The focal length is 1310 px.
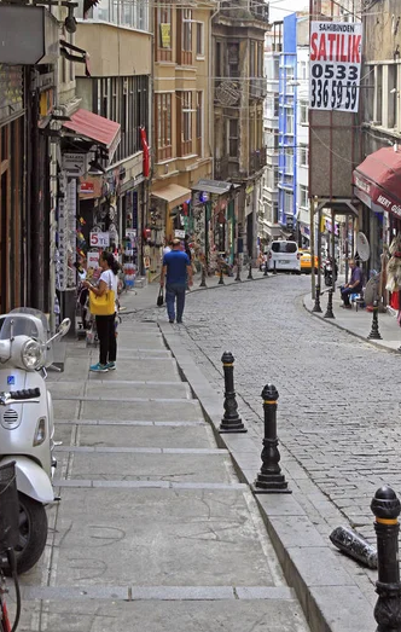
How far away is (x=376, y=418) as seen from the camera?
13.7 metres

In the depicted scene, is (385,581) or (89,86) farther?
(89,86)

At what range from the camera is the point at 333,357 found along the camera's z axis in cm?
2095

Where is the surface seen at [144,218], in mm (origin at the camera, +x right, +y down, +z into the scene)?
(-1938, -3376, 45084)

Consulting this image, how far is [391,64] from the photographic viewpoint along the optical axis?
3360cm

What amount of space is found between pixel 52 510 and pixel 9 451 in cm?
141

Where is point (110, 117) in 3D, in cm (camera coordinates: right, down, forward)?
(-240, -528, 3480)

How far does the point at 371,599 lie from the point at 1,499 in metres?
2.49

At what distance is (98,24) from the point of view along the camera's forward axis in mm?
30974

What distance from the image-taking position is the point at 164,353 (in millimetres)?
20153

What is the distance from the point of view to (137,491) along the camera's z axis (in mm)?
9442

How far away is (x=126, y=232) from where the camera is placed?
128 feet

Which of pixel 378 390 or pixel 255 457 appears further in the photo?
pixel 378 390

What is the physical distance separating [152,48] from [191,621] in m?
38.9

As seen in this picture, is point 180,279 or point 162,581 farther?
point 180,279

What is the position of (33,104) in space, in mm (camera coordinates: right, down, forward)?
(-2298, -2904, 17941)

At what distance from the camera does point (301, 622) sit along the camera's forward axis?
6702 millimetres

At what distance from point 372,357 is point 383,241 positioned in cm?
1396

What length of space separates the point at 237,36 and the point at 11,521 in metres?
61.1

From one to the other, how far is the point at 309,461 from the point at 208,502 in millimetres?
2112

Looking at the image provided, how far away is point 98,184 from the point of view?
2914cm

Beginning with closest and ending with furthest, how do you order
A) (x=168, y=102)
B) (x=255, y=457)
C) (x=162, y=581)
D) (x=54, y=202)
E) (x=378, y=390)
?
(x=162, y=581) < (x=255, y=457) < (x=378, y=390) < (x=54, y=202) < (x=168, y=102)

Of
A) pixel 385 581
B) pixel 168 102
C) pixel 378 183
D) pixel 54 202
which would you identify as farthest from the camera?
pixel 168 102
